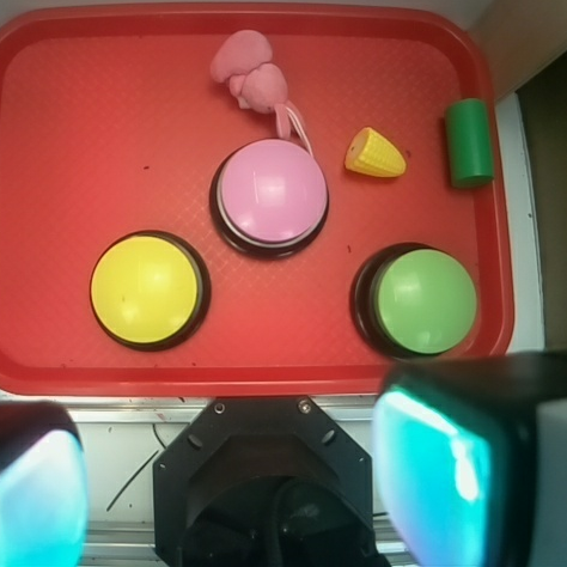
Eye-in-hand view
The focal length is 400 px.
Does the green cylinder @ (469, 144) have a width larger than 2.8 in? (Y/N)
N
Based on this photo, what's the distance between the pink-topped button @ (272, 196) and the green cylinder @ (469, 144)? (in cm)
15.5 cm
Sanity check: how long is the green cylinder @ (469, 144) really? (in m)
0.065 m
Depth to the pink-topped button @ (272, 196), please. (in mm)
258 mm
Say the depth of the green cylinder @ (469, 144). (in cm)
27.8 cm
